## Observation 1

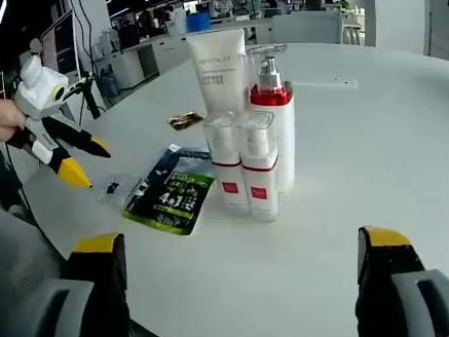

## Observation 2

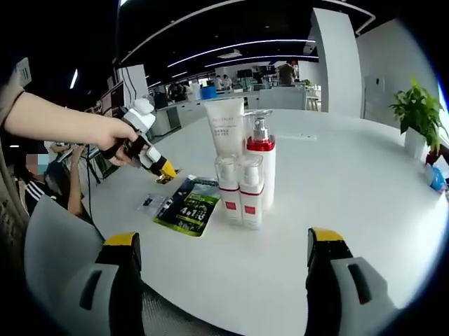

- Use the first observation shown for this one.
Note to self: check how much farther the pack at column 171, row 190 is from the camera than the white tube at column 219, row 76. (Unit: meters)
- 0.098 meters.
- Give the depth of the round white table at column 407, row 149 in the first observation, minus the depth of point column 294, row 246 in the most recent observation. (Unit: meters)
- 0.074 meters.
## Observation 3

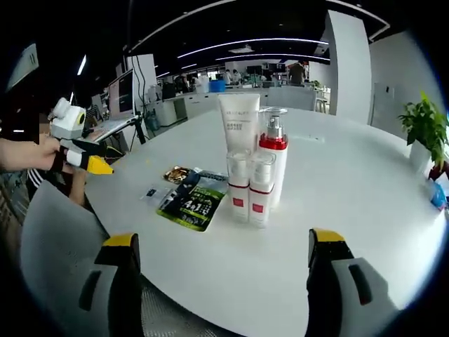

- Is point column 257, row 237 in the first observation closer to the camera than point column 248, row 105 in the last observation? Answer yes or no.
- No.
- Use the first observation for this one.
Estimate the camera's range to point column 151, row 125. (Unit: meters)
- 0.465 meters.
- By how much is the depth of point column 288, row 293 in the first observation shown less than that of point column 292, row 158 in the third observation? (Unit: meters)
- 0.209 meters.
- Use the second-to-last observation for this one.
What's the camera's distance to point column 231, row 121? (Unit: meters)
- 0.197 meters.
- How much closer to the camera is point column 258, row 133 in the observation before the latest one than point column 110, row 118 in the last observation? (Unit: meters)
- 0.481 meters.
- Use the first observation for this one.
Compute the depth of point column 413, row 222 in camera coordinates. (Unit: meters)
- 0.169 meters.
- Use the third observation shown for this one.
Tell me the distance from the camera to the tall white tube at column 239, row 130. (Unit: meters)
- 0.202 meters.
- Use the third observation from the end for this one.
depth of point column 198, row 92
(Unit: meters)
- 0.576 meters.
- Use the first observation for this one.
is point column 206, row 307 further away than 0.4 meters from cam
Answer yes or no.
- No.
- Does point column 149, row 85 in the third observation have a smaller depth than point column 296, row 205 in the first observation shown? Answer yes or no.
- No.
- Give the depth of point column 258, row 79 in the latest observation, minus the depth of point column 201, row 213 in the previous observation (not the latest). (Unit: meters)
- 3.865 meters.
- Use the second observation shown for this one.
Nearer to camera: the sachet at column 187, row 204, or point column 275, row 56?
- The sachet at column 187, row 204.
